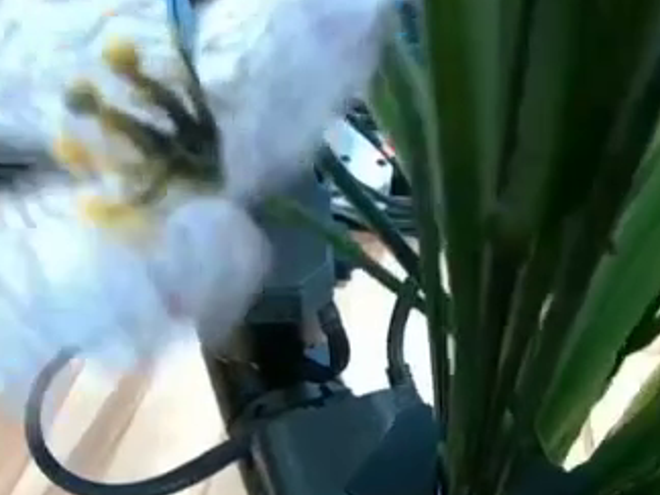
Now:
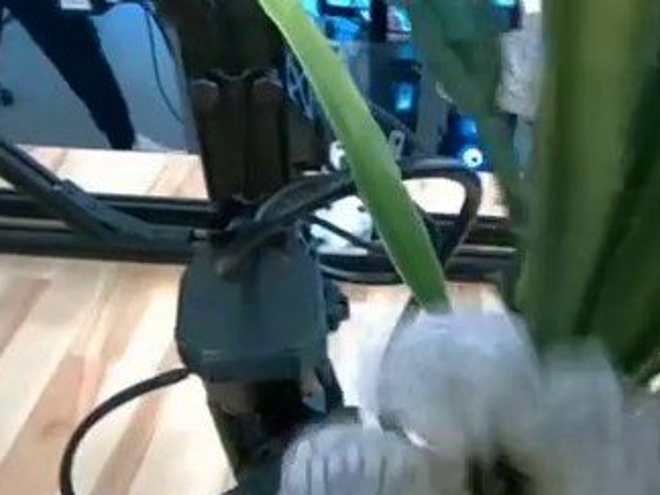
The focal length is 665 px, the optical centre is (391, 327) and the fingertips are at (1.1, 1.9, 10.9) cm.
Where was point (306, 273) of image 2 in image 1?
[309, 209]
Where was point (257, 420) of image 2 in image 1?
[252, 371]
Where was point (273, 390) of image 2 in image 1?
[269, 339]
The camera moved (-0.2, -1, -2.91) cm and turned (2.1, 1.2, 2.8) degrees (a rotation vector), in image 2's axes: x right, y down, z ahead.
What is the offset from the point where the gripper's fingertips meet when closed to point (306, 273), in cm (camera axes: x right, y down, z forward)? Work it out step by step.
In image 1: (309, 209)
Lens distortion: small
Without the rotation = (309, 209) rotated by (-2.1, -1.2, -2.8) degrees = (290, 238)
Shift in y = 238 - 273 = -35 px
Pixels from centre = 238 - 327 = -89 px
Depth = (focal length * move down - pixels from centre * move ahead) / shift = (665 * (-1) - (-89) * (-2.91)) / (-35) = (-665 - 258.99) / (-35) = -923.99 / (-35) = 26.4 cm
Right of the camera = (x - centre x) * depth / focal length = (306 - 391) * 26.4 / 665 = -3.4 cm
Down from the camera = (y - centre y) * depth / focal length = (273 - 327) * 26.4 / 665 = -2.1 cm
From the fingertips = (right, down, depth) - fingertips = (-3.4, -2.1, 26.4) - (1.1, 1.9, 10.9) = (-4.5, -4.0, 15.5) cm
If I closed now, would that point be between the fingertips? no
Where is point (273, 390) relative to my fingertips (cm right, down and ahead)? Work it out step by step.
In image 1: (269, 339)
Lens distortion: small
Without the rotation = (269, 339) rotated by (-2.1, -1.2, -2.8) degrees = (256, 370)
Shift in y = 370 - 390 = -20 px
Pixels from centre = 370 - 327 = 43 px
Depth = (focal length * move down - pixels from centre * move ahead) / shift = (665 * (-1) - 43 * (-2.91)) / (-20) = (-665 - (-125.13)) / (-20) = -539.87 / (-20) = 27.0 cm
Right of the camera = (x - centre x) * depth / focal length = (273 - 391) * 27.0 / 665 = -4.8 cm
Down from the camera = (y - centre y) * depth / focal length = (390 - 327) * 27.0 / 665 = 2.6 cm
From the fingertips = (right, down, depth) - fingertips = (-4.8, 2.6, 27.0) - (1.1, 1.9, 10.9) = (-5.9, 0.7, 16.1) cm
If I closed now, would that point be between the fingertips? no
